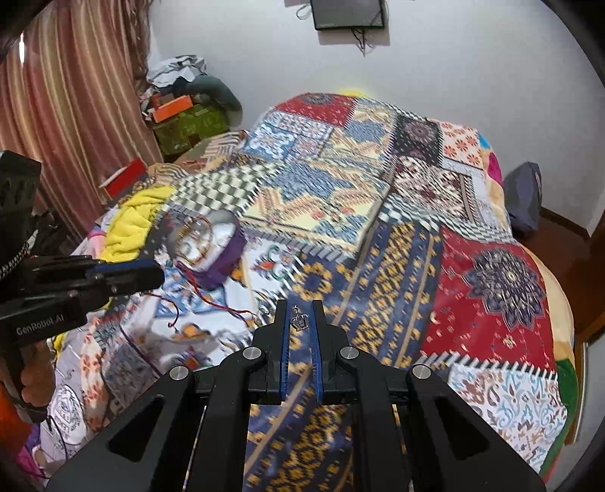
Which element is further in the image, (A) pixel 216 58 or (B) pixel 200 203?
(A) pixel 216 58

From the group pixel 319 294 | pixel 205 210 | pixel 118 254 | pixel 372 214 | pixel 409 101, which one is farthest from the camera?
pixel 409 101

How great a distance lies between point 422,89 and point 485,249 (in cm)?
126.9

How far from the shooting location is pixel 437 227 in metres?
0.263

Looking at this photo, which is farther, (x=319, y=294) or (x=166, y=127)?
(x=166, y=127)

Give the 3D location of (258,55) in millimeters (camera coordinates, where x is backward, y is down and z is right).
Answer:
(-1151, -1315, -245)

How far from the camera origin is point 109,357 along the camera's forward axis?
198 mm

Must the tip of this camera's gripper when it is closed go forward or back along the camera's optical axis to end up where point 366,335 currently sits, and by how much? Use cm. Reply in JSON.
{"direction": "forward", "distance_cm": 7.3}

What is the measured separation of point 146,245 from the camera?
341 mm

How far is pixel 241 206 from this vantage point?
1.103 feet

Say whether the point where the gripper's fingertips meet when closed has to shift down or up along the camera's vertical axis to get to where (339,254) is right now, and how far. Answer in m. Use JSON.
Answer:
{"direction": "up", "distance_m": 0.032}

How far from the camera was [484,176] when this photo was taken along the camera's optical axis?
44.4cm

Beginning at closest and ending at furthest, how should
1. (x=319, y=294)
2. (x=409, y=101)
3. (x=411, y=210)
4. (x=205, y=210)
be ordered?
1. (x=319, y=294)
2. (x=411, y=210)
3. (x=205, y=210)
4. (x=409, y=101)

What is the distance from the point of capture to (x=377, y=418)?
49 mm

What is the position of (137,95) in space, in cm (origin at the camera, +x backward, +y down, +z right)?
(-125.8, -125.6, -128.0)

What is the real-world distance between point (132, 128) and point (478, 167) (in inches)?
82.84

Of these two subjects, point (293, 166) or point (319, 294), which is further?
point (293, 166)

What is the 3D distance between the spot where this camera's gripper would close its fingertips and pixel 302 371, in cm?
8.5

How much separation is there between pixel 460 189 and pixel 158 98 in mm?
1836

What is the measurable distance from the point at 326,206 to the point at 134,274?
23.3 cm

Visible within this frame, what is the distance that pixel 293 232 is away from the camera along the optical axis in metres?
0.276

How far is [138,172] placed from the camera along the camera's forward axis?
1049 millimetres

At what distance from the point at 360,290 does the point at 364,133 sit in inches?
20.51

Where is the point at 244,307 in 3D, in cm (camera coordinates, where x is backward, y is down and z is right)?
(-23.7, 5.9, -5.3)

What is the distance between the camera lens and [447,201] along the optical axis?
1.336ft

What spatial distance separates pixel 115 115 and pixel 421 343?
213.1cm

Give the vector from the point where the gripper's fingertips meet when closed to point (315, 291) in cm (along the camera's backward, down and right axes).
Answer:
(-11.3, 0.7, 2.0)
